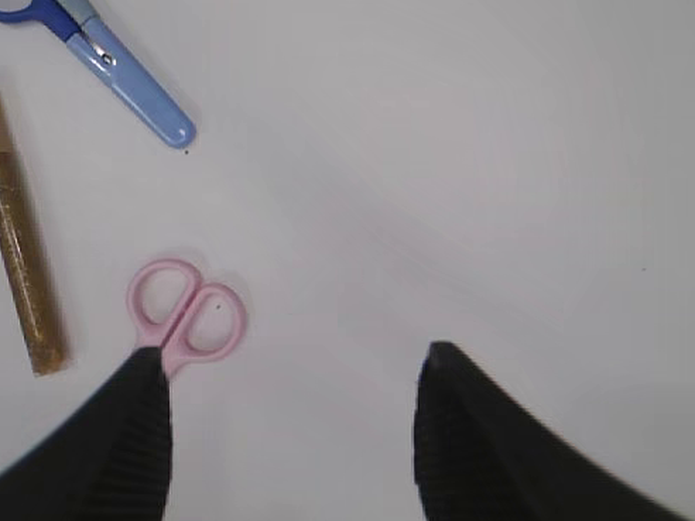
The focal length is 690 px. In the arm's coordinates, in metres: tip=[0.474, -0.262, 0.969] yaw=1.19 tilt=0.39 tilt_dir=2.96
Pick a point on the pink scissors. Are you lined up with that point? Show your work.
Pink scissors: at (187, 314)
Spot straight below the gripper: (314, 259)
Error right in the image ≈ -0.055 m
Error up in the image ≈ -0.024 m
Image right, in the arm's axes = (cos(yaw), sin(yaw)) = (cos(1.19), sin(1.19)) = (0.372, 0.928)
Image up, in the arm's axes = (-sin(yaw), cos(yaw)) = (-0.928, 0.372)
Move = error right × image right + error up × image up = -0.055 × (0.372, 0.928) + (-0.024) × (-0.928, 0.372) = (0.002, -0.060) m
Target = tip + move = (0.474, -0.262) + (0.002, -0.060) = (0.476, -0.322) m
Length of the move = √(0.002² + (-0.060)²) = 0.060 m
Lined up (within 0.02 m)? 0.060 ≥ 0.02, so no
